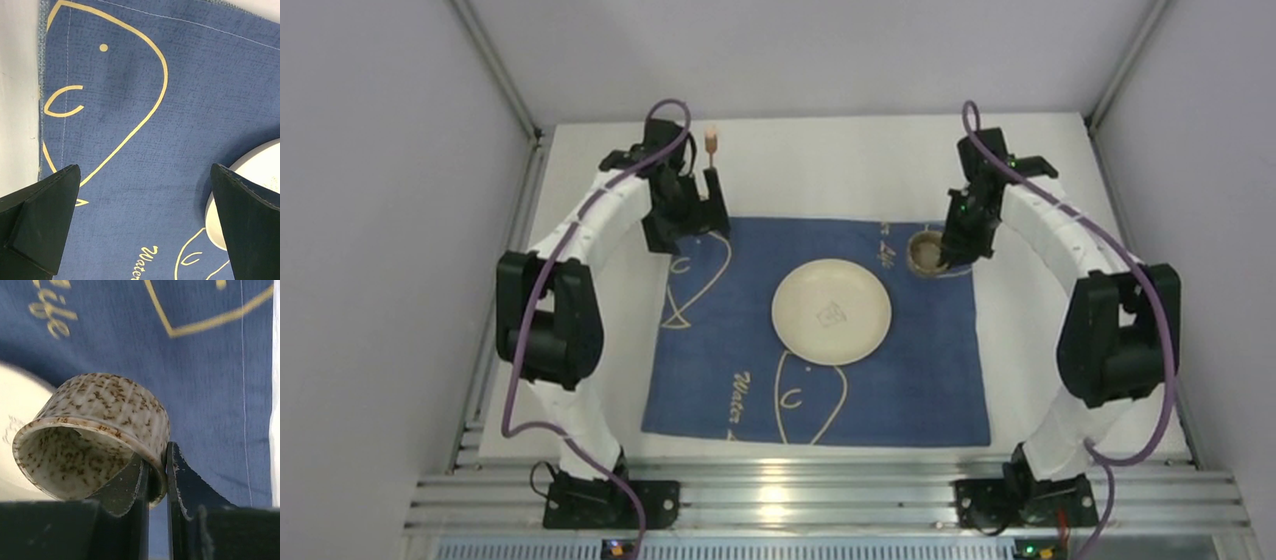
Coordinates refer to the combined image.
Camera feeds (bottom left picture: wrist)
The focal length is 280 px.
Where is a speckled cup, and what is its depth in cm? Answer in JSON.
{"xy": [103, 413], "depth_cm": 11.2}
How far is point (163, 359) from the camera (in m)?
0.212
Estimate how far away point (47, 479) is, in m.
0.143
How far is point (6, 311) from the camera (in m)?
0.210
